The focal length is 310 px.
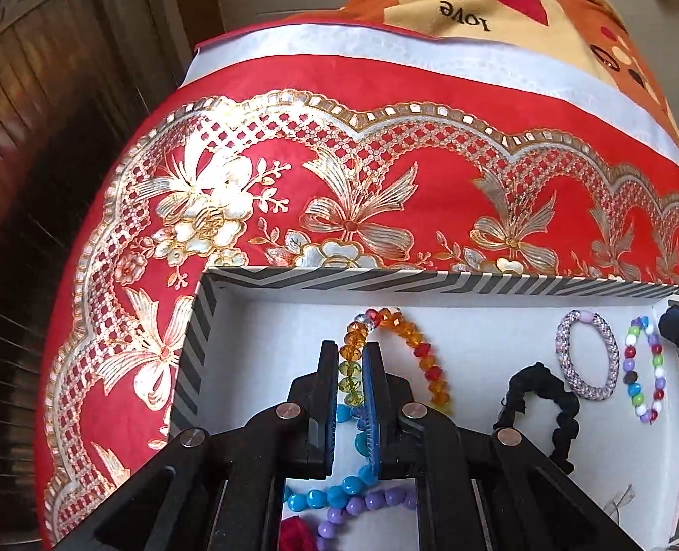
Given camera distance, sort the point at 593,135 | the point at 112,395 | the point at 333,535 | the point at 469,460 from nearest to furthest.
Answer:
the point at 469,460
the point at 333,535
the point at 112,395
the point at 593,135

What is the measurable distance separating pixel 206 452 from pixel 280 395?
7.9 centimetres

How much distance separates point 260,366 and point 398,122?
0.175 metres

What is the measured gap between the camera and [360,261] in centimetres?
17.5

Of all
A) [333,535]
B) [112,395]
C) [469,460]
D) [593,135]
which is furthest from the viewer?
[593,135]

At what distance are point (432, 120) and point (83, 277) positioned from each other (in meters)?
0.275

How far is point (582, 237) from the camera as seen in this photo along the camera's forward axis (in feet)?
0.592

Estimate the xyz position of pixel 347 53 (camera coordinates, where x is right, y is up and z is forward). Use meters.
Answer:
(0.005, 0.173, 0.195)

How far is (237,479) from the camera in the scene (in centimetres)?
5.4

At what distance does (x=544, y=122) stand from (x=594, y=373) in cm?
19.0

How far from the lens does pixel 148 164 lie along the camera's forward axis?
0.202m

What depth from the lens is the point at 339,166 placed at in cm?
18.8

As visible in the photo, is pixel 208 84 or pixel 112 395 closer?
pixel 112 395

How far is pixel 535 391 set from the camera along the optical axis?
0.135 m

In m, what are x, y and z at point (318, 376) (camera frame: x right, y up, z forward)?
(-0.007, -0.032, 0.096)

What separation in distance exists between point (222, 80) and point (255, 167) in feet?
0.317

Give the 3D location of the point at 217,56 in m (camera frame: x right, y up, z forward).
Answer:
(-0.113, 0.200, 0.214)

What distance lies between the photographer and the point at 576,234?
181mm

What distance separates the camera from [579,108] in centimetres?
18.1

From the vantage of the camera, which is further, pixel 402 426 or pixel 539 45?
pixel 539 45

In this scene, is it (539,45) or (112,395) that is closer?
(112,395)

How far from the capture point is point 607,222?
181mm
